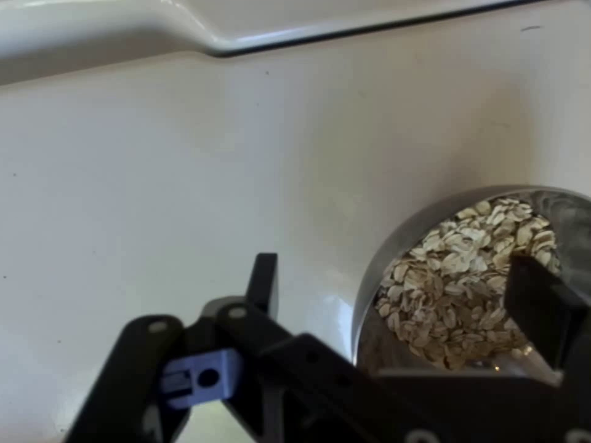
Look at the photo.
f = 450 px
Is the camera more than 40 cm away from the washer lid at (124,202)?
nope
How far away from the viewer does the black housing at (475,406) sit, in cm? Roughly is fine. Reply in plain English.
The z-distance from the camera to the black housing at (475,406) is 9 cm.
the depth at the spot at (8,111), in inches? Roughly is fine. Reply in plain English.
The camera sees the spot at (8,111) at a depth of 7 in.
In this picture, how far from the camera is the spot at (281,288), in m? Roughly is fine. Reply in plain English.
The depth of the spot at (281,288) is 0.23 m.
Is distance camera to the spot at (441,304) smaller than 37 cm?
yep
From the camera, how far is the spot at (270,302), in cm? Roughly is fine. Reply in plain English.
The distance between the lens and the spot at (270,302) is 13 cm.
